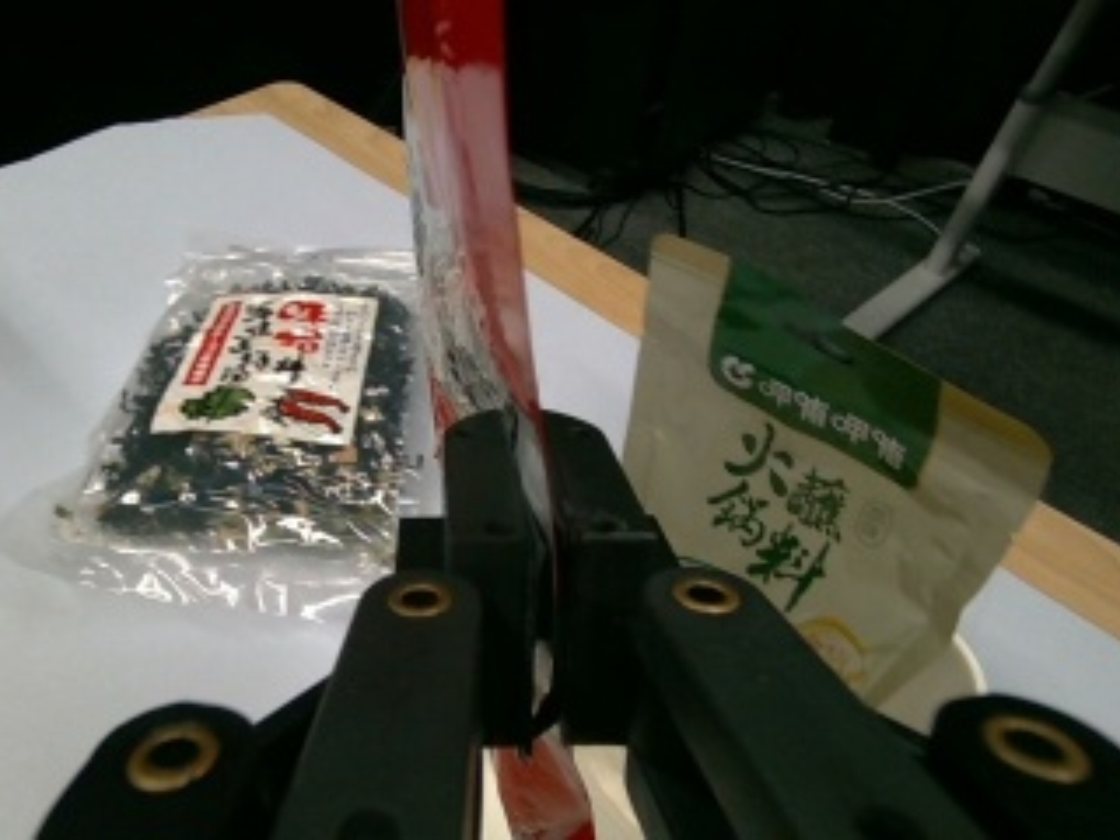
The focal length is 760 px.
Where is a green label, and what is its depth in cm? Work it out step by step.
Position in the image: (824, 376)
Edges: (718, 315), (928, 442)
Size in pixels = √((928 - 718)² + (442 - 315)²) = 245 px
Physical size ≈ 7.0 cm
Distance from the camera = focal length × physical size / size in pixels = 760 × 7.0 / 245 = 21.7 cm
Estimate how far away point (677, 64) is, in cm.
154.9
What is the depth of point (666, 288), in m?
0.254
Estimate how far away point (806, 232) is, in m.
1.720
